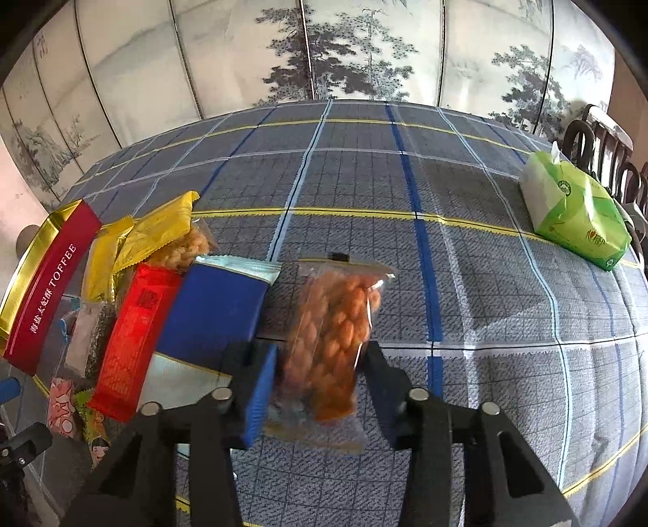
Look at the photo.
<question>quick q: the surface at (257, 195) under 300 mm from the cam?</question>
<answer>yes</answer>
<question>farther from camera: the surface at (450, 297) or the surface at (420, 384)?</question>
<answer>the surface at (450, 297)</answer>
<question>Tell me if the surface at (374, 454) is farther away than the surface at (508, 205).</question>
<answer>no</answer>
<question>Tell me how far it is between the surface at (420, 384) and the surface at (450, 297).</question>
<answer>about 58 mm</answer>
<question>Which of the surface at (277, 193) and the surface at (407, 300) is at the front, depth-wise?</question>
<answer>the surface at (407, 300)</answer>
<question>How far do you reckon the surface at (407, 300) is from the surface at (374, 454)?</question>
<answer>about 88 mm</answer>
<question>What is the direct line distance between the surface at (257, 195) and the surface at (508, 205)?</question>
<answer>about 248 mm</answer>
